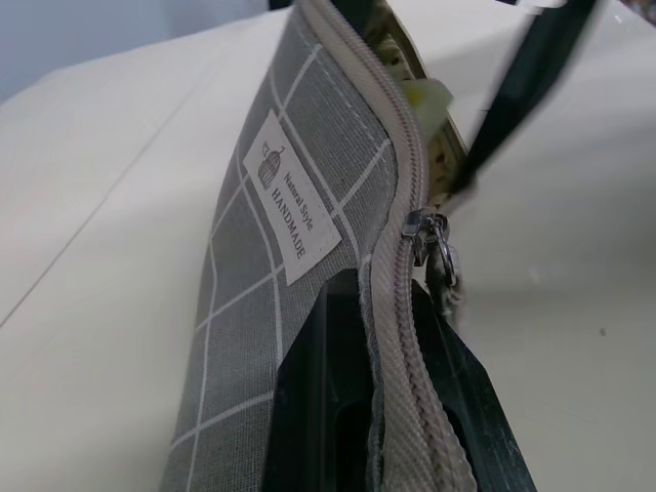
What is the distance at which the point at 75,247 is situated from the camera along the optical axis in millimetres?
259

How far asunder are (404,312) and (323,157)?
0.205 feet

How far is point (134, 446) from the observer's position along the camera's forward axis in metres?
0.14

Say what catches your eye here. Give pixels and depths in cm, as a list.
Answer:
- white label (291, 196): 13.0 cm

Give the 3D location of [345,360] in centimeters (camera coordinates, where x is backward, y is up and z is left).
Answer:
(-6.4, -1.8, -0.3)

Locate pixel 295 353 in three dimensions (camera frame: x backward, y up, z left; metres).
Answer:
(-0.072, -0.018, 0.006)

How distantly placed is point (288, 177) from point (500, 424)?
9.6 centimetres

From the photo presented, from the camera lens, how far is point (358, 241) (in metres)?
0.10

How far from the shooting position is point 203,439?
12.6 cm

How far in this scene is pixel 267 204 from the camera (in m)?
0.14

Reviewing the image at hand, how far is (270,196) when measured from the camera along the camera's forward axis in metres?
0.14

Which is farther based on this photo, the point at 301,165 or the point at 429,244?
the point at 301,165

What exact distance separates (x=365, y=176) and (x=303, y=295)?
0.04 metres

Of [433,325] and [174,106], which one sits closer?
[433,325]

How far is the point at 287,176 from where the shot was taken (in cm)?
13.4

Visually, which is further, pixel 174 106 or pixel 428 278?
pixel 174 106

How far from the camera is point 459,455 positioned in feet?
0.18

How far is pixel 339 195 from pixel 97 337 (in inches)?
5.87
